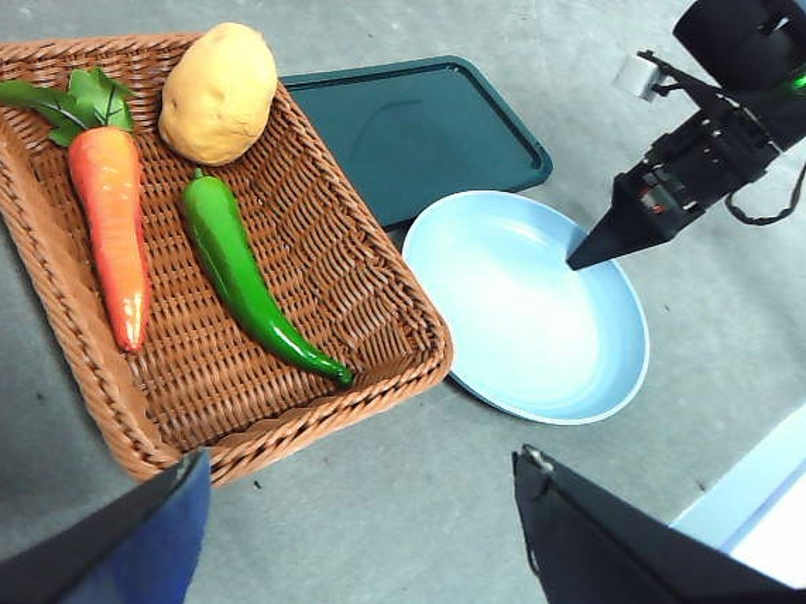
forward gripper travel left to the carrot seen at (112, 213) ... 25.0 cm.
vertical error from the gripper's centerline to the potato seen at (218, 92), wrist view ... 7.6 cm up.
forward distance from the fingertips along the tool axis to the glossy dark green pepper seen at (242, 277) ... 24.8 cm.
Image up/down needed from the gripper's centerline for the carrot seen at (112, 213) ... Up.
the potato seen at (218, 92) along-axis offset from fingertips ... 30.4 cm.
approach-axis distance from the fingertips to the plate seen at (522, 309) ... 35.2 cm.
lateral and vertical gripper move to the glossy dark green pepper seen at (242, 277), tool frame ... 7.2 cm to the left and 2.5 cm down.
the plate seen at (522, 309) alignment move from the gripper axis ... 12.1 cm to the right and 7.8 cm down.
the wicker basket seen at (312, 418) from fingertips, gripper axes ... 2.6 cm to the left, 7.6 cm down and 16.8 cm forward.
